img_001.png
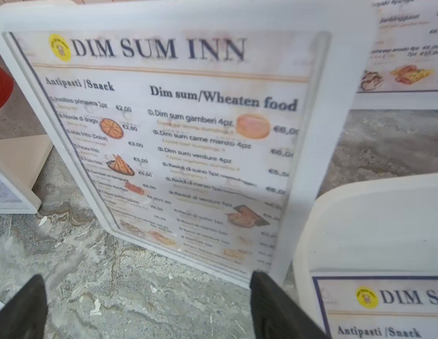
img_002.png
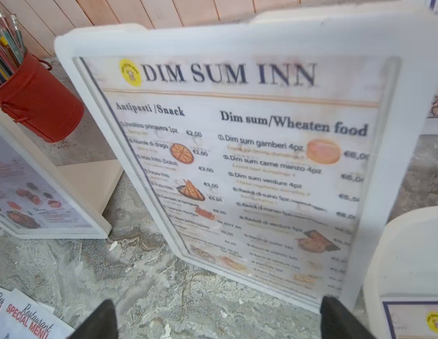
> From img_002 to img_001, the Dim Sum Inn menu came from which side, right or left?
right
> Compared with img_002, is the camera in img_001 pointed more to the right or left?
right
